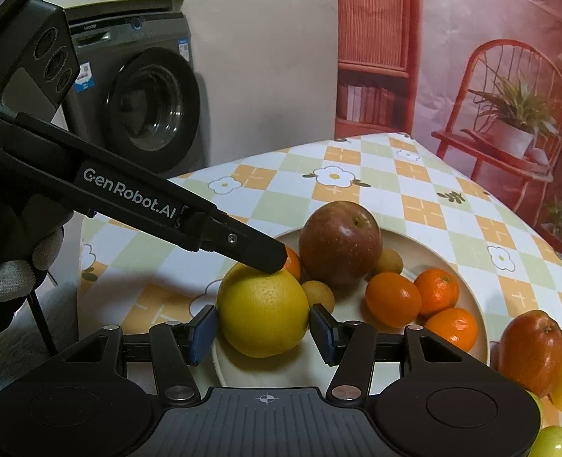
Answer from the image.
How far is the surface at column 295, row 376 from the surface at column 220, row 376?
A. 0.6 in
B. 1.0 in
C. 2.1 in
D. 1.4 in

C.

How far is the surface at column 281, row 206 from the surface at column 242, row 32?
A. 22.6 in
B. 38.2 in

B.

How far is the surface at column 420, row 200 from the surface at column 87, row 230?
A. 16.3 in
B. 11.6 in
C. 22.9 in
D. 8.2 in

A.

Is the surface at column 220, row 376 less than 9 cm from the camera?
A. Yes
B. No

B.

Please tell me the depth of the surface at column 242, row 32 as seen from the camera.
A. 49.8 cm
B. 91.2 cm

B.

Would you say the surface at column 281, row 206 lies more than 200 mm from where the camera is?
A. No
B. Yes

B.

